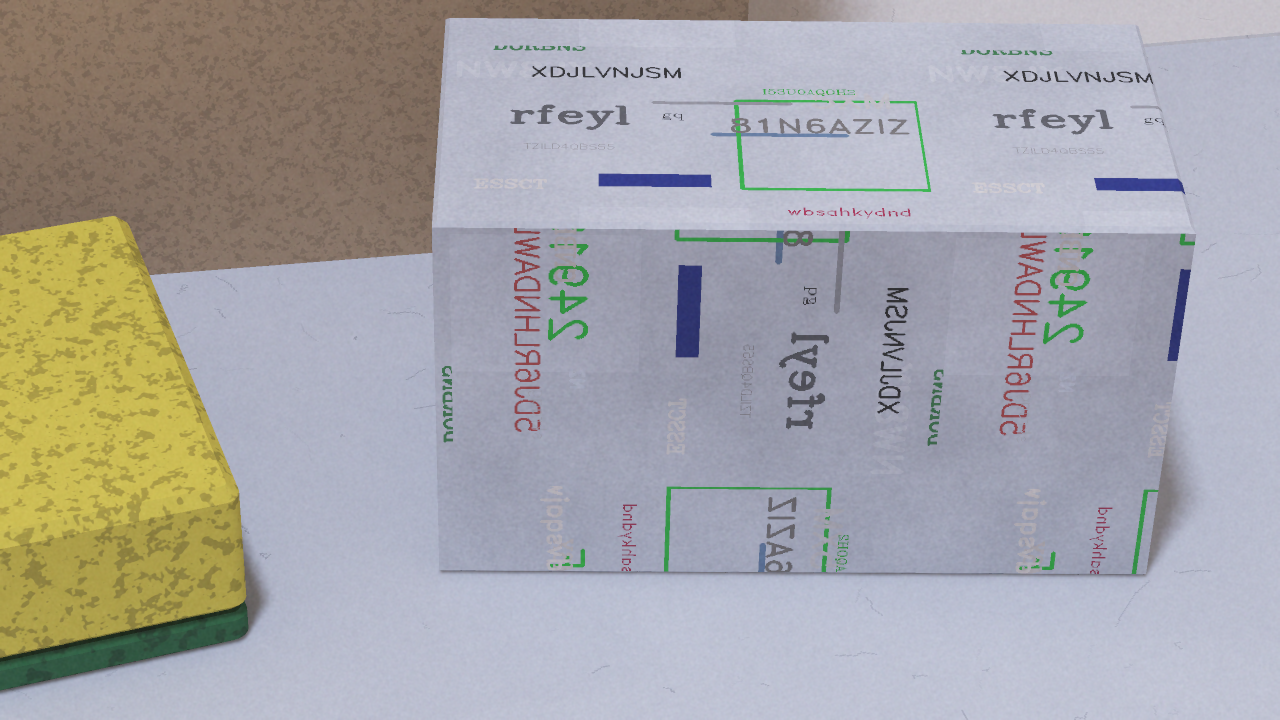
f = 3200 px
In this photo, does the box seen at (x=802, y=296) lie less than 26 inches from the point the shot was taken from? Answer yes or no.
Yes
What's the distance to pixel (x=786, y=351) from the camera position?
20.4 inches
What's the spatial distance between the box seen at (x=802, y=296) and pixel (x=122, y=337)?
4.7 inches
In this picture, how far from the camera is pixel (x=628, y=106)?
20.9 inches
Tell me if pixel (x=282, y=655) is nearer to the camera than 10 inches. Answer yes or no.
No
